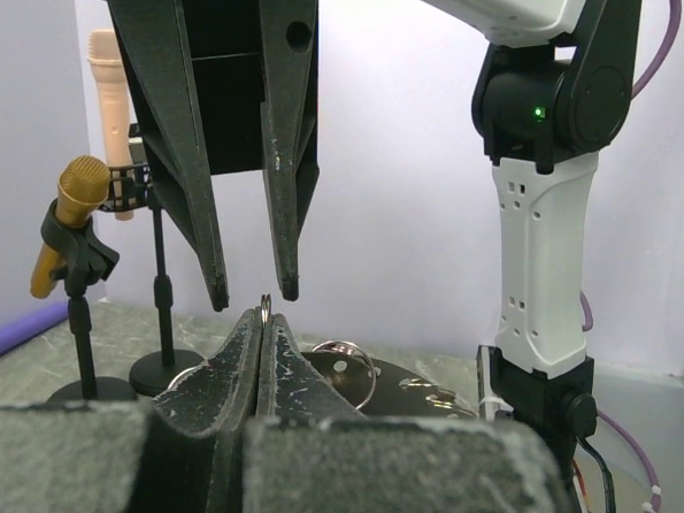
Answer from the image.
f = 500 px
- depth from camera for pixel [627, 158]
I need it in centimeters. A rough figure will do. Answer in JSON.
- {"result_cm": 69}
- Work out how far pixel [202, 41] is from the camera's viewpoint. I need it in centimeters. A rough figure will do. Answer in JSON.
- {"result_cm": 17}
- Tell me: pixel [512, 158] or pixel [556, 451], which is nearer the camera? Answer in JSON.
- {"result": "pixel [512, 158]"}
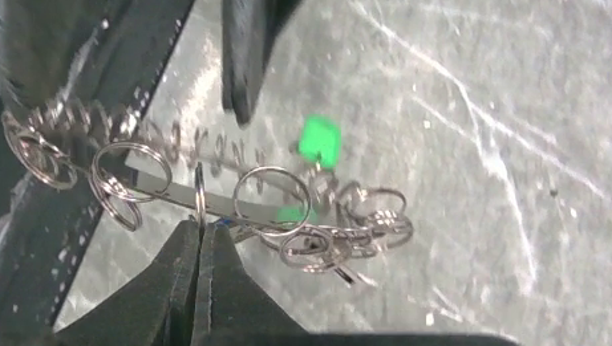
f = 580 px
- depth from camera for pixel [146, 259]
I need it in centimeters. A rough figure will do. Answer in JSON.
- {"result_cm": 43}
- Work out how far pixel [140, 23] is from the camera's viewpoint. I need it in centimeters. A rough figure will do. Answer in JSON.
- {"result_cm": 45}
- Tell me: pixel [17, 78] or pixel [389, 170], which is nearer the camera? Answer in JSON.
- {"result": "pixel [17, 78]"}
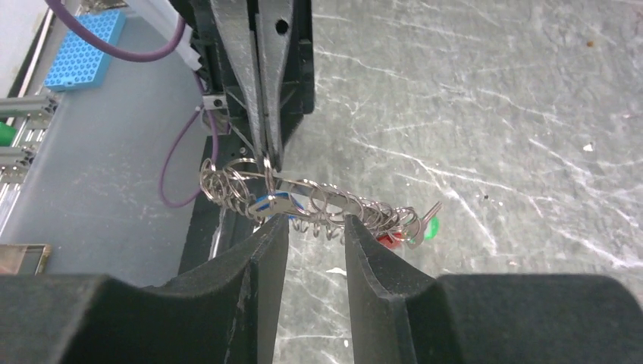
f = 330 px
- depth from camera for pixel [578, 171]
I need it in centimeters. A rough figure will do. Answer in JSON.
- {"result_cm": 42}
- Work out how far pixel [195, 130] is from the camera's viewpoint. I need it in centimeters. A rough figure will do. Answer in JSON.
- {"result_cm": 57}
- Tell me: pixel [368, 31] or pixel [547, 158], which is nearer the camera? Answer in JSON.
- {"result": "pixel [547, 158]"}
